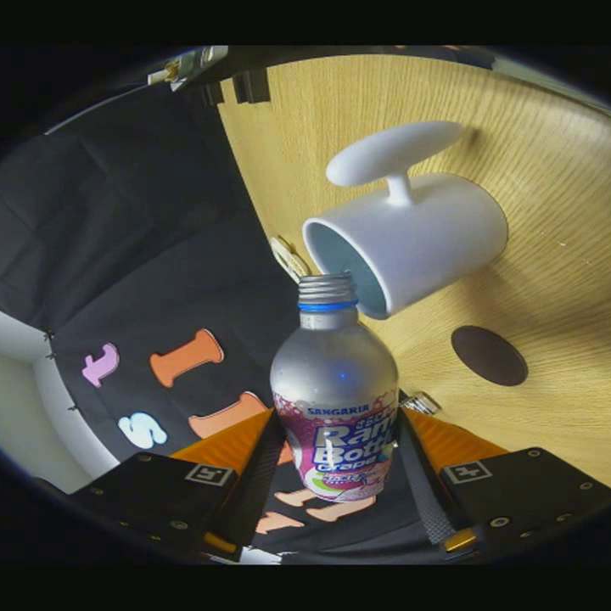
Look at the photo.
To push the white cup off the farther of the photo's left and right edges, which side of it do I poke, left or right?
A: right
B: left

A

Suppose two grippers wait at opposite side edges of the image. Which one, right or left, has the shorter reach to the white cup?
A: right
B: left

A

